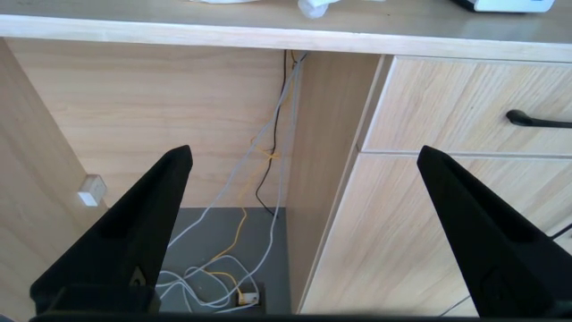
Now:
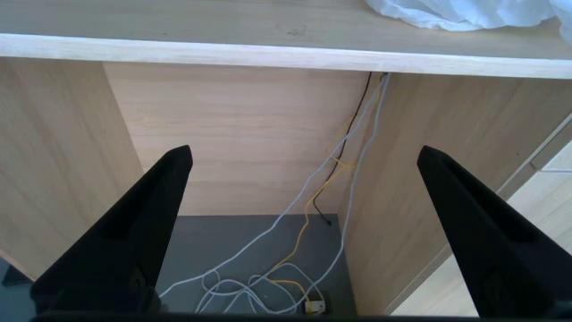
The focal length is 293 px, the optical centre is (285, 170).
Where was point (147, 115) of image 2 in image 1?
[69, 105]
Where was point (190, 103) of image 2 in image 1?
[110, 93]
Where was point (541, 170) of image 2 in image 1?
[362, 151]
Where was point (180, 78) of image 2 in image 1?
[93, 67]
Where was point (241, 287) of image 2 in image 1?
[176, 278]
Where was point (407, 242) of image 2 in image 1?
[308, 233]
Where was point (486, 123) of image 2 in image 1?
[338, 106]
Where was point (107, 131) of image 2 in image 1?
[21, 119]
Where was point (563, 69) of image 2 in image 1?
[280, 35]
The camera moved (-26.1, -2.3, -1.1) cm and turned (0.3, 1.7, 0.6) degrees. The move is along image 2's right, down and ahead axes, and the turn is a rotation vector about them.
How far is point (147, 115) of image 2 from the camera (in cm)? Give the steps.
Match in image 1: (69, 105)
Lens distortion: small
Corrected for the turn = (69, 105) rotated by (-0.3, -1.7, -0.6) degrees = (55, 108)
Parallax in x = 55 - 147 = -92 px
Pixels from centre = 55 - 285 = -230 px
Depth = (focal length · move right - pixels from centre · move ahead) / parallax = (293 · (-26.1) - (-230) · (-1.1)) / (-92) = (-7647.3 - 253) / (-92) = -7900.3 / (-92) = 85.9 cm
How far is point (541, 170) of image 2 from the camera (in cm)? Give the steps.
Match in image 1: (362, 151)
Lens distortion: small
Corrected for the turn = (362, 151) rotated by (-0.3, -1.7, -0.6) degrees = (353, 152)
Parallax in x = 353 - 541 = -188 px
Pixels from centre = 353 - 285 = 68 px
Depth = (focal length · move right - pixels from centre · move ahead) / parallax = (293 · (-26.1) - 68 · (-1.1)) / (-188) = (-7647.3 - (-74.8)) / (-188) = -7572.5 / (-188) = 40.3 cm
